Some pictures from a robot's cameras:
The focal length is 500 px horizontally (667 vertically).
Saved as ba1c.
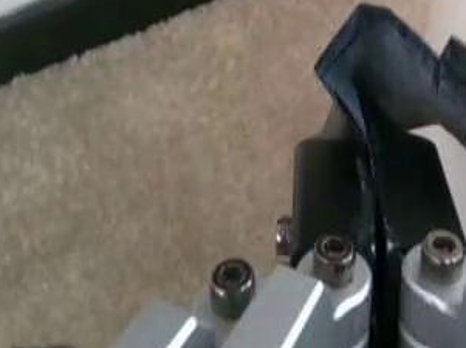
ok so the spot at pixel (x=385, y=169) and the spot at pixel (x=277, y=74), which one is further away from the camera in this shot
The spot at pixel (x=277, y=74).

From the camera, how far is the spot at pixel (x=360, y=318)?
0.089 m.

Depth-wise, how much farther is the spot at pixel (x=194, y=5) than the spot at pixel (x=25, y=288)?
0.117 m.

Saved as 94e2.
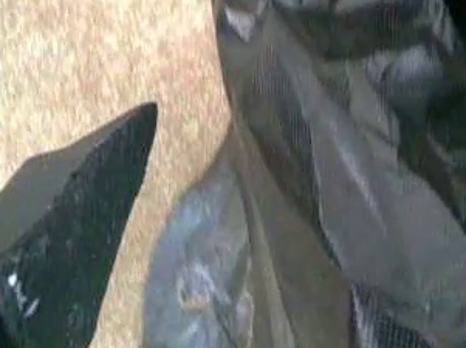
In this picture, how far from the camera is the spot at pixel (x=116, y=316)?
0.370 m.

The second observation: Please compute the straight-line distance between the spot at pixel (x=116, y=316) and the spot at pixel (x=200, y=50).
0.161 m.

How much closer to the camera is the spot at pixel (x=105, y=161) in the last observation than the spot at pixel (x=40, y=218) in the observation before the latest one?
0.287 m.

